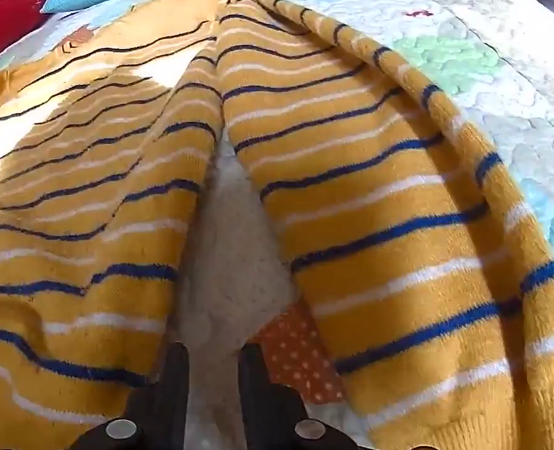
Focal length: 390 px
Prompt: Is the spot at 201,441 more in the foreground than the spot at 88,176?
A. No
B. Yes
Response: B. Yes

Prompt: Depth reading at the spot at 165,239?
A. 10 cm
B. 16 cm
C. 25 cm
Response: B. 16 cm

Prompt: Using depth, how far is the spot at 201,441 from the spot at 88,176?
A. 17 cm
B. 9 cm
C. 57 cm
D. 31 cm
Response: A. 17 cm

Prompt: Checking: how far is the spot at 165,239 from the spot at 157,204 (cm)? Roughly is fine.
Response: 2 cm

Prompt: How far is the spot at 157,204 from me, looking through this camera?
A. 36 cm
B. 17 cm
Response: B. 17 cm

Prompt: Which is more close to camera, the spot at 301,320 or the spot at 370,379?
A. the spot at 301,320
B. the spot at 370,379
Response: B. the spot at 370,379

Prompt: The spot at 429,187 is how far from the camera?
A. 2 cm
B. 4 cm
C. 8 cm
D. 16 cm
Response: D. 16 cm

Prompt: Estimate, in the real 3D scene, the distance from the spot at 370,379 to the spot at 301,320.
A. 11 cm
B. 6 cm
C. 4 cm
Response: C. 4 cm

